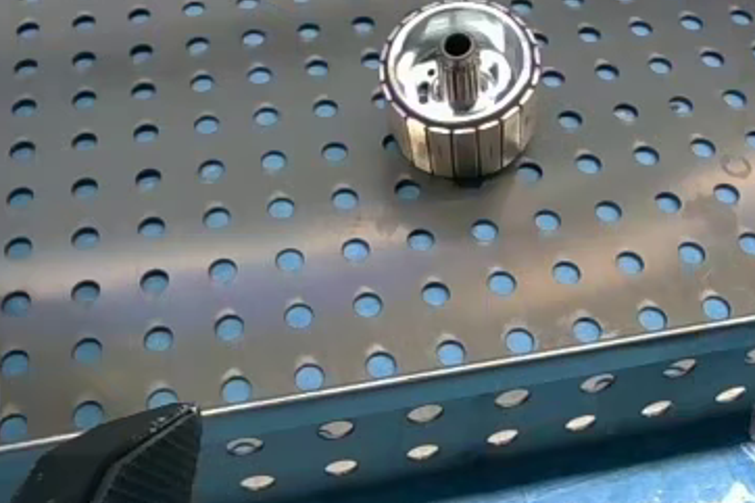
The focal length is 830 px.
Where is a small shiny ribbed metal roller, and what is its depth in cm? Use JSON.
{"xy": [461, 67], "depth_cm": 18.6}
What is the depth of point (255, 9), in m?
0.242
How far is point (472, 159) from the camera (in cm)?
20.1
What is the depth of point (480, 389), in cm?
14.0
